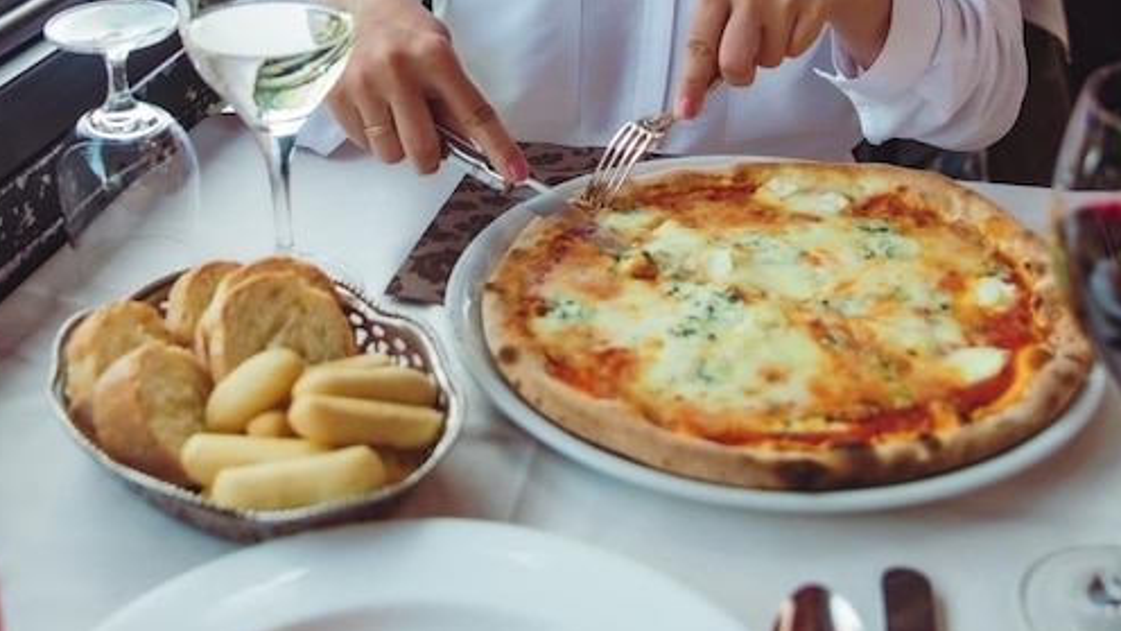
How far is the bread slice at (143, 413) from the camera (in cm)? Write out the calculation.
Endpoints: (166, 343), (132, 468)
True span ≈ 8.2 cm
Span in the image = √((166 - 132)² + (468 - 343)²) = 130 px
Focal length ≈ 1330 px
Depth = focal length · true span / span in the image = 1330 · 8.2 / 130 = 83.9 cm
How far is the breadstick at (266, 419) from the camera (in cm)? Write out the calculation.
Endpoints: (244, 430), (289, 423)
True span ≈ 2.8 cm
Span in the image = √((289 - 244)² + (430 - 423)²) = 46 px
Depth = focal length · true span / span in the image = 1330 · 2.8 / 46 = 81.0 cm
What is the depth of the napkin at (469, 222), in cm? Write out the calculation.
Endpoints: (393, 301), (571, 147)
True span ≈ 22.1 cm
Span in the image = √((571 - 393)² + (301 - 147)²) = 235 px
Depth = focal length · true span / span in the image = 1330 · 22.1 / 235 = 125.1 cm
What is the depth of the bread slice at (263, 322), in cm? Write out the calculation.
Endpoints: (195, 349), (349, 321)
True span ≈ 10.8 cm
Span in the image = √((349 - 195)² + (349 - 321)²) = 157 px
Depth = focal length · true span / span in the image = 1330 · 10.8 / 157 = 91.5 cm
